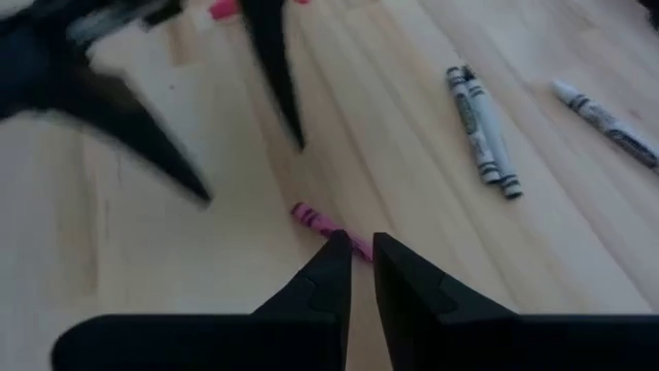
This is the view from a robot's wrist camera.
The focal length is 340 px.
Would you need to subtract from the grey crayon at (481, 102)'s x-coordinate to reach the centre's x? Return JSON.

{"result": "yes"}

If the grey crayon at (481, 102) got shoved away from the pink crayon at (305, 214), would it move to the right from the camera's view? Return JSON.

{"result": "yes"}

